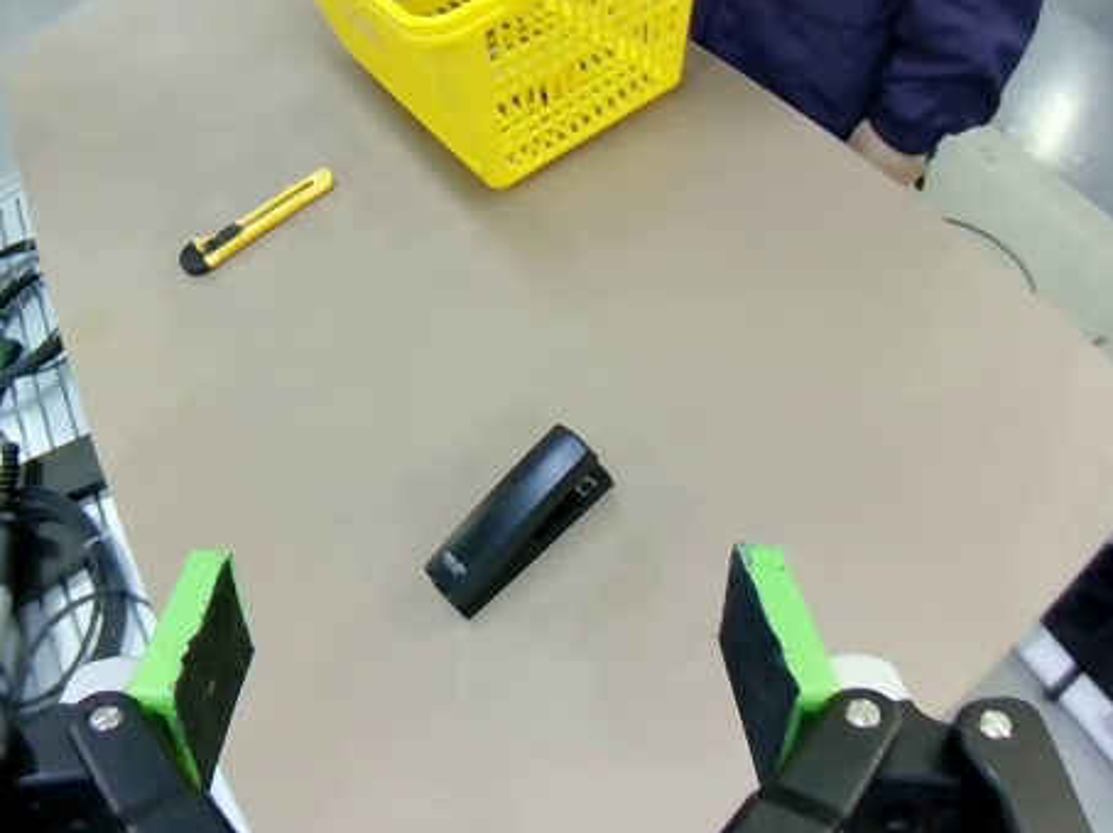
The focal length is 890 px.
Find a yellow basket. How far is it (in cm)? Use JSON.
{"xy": [523, 18], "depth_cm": 55.5}
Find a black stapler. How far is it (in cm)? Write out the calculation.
Location: (555, 483)
Edge pixels: (443, 595), (589, 449)
Apparent size = √((589 − 443)² + (595 − 449)²) = 206 px
Actual size ≈ 11.4 cm
Distance = focal length × actual size / apparent size = 890 × 11.4 / 206 = 49.3 cm
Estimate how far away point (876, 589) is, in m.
0.440
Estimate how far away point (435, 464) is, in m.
0.551
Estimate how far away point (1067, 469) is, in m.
0.447
